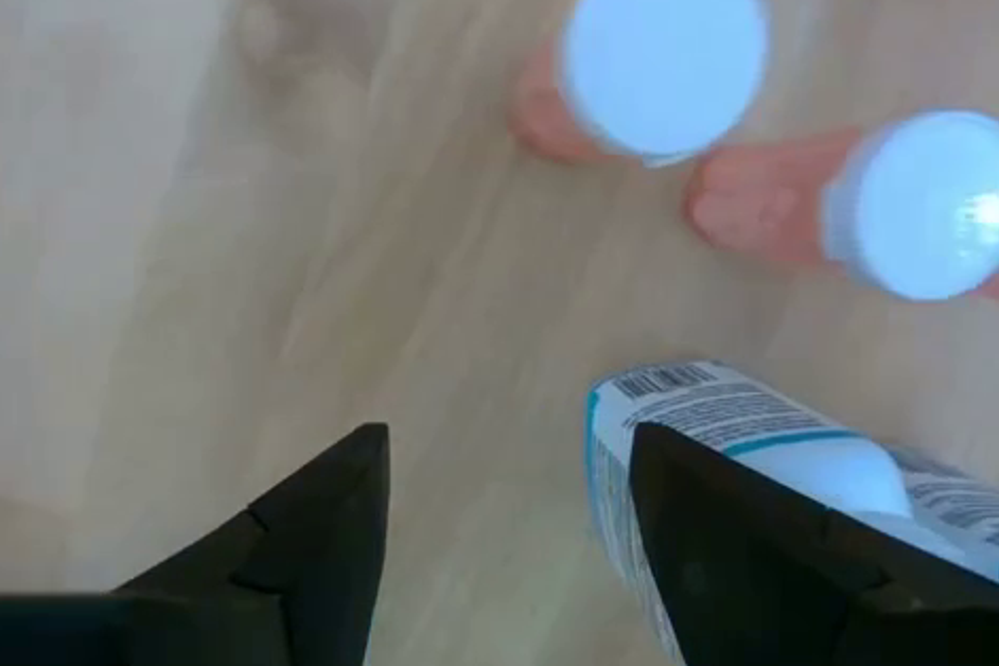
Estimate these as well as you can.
how much do i slide the jaws over and up or down so they're lined up on the bottle at pixel <898, 202>
Report lengths in inches.
right: 2 inches / up: 2 inches
To aim at the white cap at pixel <667, 28>, must I shift up or down in what my camera sees?
up
Left or right of the claw is the white cap at pixel <667, 28>?
right
